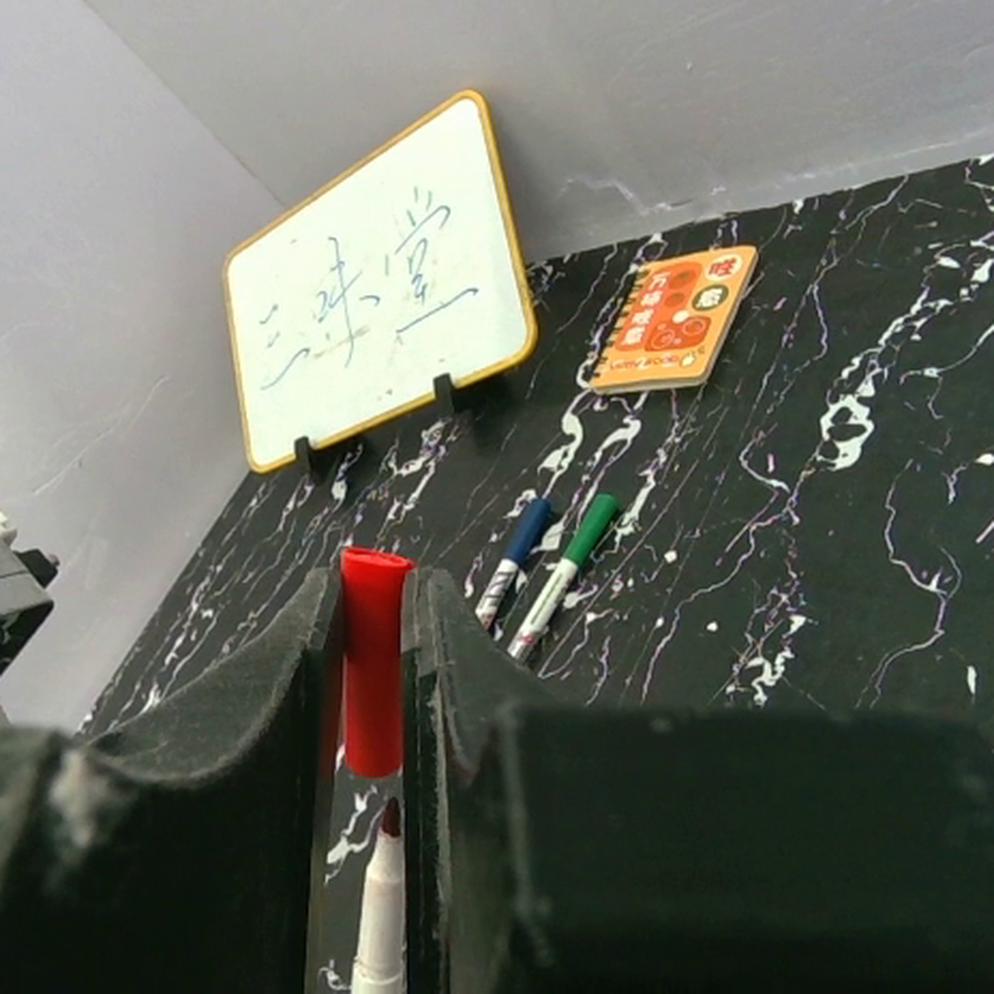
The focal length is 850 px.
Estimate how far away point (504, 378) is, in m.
0.608
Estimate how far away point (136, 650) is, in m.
0.743
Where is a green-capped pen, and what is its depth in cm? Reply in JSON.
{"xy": [577, 558], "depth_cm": 43.6}
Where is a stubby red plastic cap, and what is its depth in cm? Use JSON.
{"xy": [369, 684], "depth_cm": 14.1}
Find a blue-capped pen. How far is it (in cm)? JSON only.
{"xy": [517, 558], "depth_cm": 46.8}
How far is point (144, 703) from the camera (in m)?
0.669
